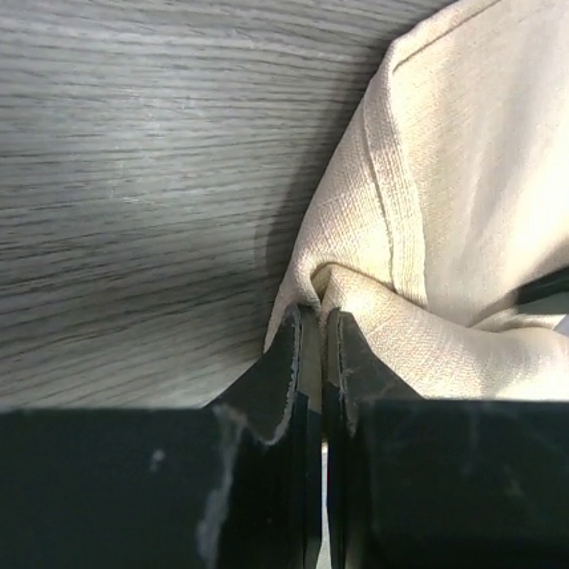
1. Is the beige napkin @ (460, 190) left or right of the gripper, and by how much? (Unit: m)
About 0.052 meters to the right.
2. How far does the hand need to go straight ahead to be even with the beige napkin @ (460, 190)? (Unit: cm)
The beige napkin @ (460, 190): 6.4 centimeters.
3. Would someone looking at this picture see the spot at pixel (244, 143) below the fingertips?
No.
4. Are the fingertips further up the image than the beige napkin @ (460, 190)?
No.
